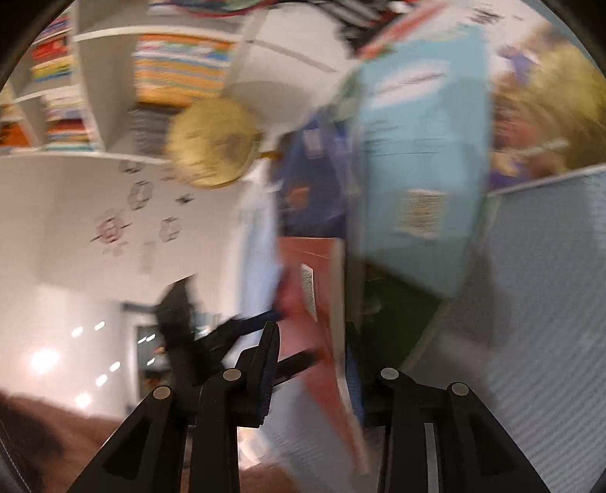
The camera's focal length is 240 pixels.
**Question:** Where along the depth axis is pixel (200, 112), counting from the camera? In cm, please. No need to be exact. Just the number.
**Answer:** 35

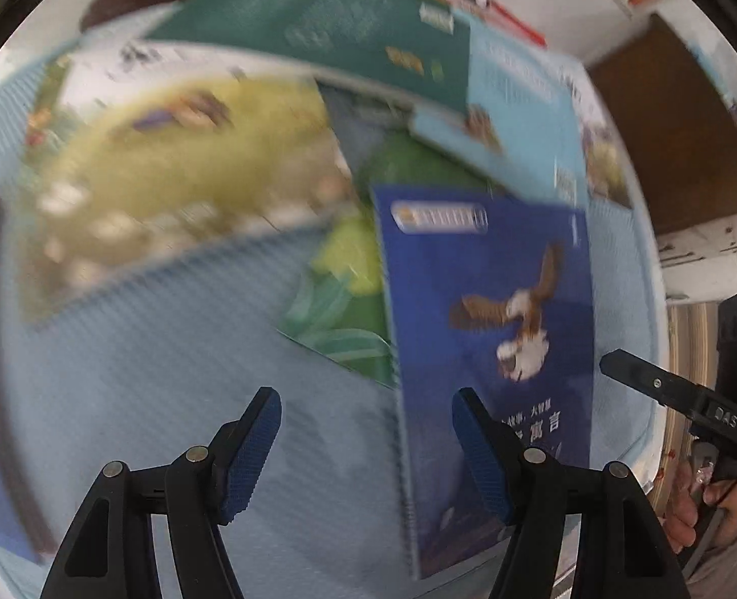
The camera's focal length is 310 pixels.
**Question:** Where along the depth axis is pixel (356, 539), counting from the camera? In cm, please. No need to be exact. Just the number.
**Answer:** 12

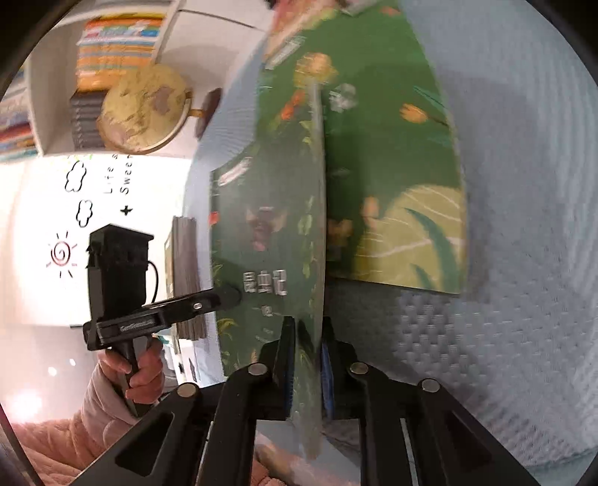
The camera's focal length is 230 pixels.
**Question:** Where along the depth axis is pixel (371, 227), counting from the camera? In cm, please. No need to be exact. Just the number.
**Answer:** 10

